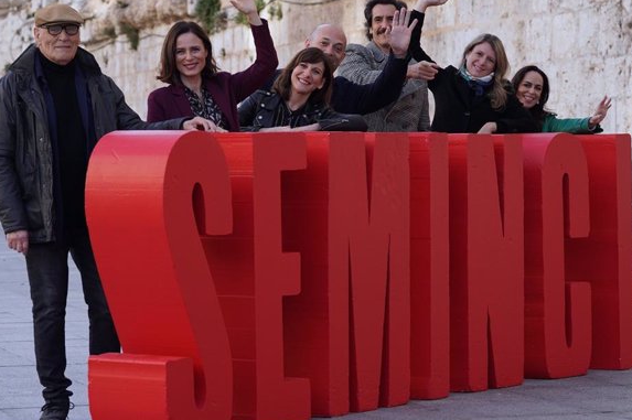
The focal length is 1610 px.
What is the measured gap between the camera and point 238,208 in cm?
650

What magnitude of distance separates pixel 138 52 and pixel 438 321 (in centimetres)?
1931

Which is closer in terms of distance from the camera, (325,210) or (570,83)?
(325,210)

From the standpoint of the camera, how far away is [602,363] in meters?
8.38

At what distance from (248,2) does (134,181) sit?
1.92m

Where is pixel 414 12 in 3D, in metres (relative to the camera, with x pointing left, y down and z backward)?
(-0.51, -1.03, -8.41)

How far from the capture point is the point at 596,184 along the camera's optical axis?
849cm

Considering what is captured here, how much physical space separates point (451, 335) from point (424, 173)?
818 mm

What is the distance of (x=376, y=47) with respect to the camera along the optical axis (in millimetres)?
8748

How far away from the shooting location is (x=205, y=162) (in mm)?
6221

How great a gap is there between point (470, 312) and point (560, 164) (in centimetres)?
102

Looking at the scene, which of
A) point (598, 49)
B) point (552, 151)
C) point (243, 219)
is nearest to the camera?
point (243, 219)

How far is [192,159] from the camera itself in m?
6.16

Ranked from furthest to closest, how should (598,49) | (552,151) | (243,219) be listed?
1. (598,49)
2. (552,151)
3. (243,219)

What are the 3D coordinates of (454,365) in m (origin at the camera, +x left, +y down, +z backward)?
(-0.66, 0.73, -7.58)

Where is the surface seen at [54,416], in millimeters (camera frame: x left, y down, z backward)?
(1059, 835, -6513)

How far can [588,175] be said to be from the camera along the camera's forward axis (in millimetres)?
8432

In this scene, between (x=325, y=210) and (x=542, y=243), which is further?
(x=542, y=243)

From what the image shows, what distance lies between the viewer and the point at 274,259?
21.5ft

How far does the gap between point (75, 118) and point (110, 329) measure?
3.04ft

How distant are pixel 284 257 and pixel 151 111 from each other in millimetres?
1068

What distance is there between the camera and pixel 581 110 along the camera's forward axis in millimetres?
13806
